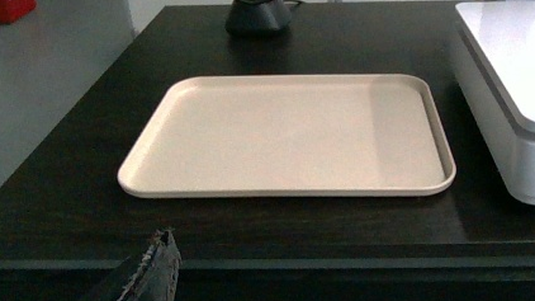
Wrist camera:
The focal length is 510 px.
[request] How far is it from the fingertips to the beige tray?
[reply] 44 centimetres
